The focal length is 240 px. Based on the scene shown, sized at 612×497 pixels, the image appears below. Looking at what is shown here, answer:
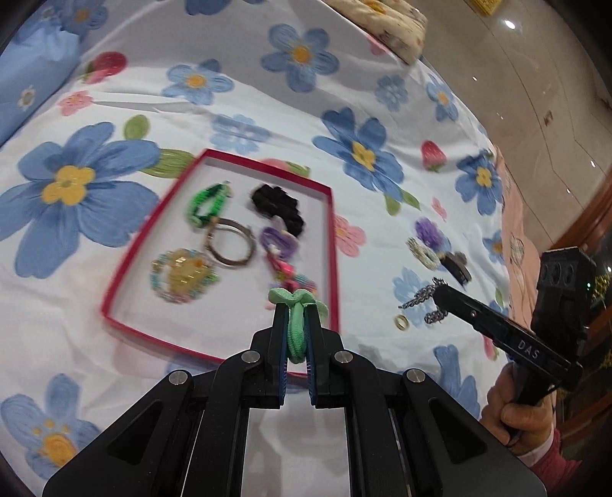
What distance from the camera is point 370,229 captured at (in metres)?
0.389

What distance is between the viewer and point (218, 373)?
69 mm

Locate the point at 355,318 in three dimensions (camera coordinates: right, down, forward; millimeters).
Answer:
(72, 79, 267)

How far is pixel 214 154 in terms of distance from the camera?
0.333 metres

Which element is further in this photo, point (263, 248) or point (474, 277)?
point (474, 277)

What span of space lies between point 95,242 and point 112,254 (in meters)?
0.029

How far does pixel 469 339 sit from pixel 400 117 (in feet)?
1.916

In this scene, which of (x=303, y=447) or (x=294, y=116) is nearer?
(x=303, y=447)

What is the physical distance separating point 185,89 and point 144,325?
432 millimetres

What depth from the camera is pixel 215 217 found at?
10.01 inches

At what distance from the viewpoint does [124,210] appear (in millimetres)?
220

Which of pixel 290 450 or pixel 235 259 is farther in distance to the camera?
pixel 235 259

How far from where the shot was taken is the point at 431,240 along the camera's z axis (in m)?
0.460

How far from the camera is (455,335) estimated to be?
323 mm

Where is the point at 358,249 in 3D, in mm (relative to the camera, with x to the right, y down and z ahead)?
(96, -3, 350)

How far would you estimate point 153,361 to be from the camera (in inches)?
6.10

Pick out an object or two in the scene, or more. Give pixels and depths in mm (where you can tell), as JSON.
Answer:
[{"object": "black scrunchie", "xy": [277, 205], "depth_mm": 310}, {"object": "beaded charm bracelet", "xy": [184, 277]}, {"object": "purple fluffy tie", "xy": [430, 231]}, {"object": "gold ring", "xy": [402, 323]}, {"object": "metal bangle", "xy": [231, 245]}, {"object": "green braided band", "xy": [205, 205]}]

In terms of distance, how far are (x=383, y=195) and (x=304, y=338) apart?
1.455ft
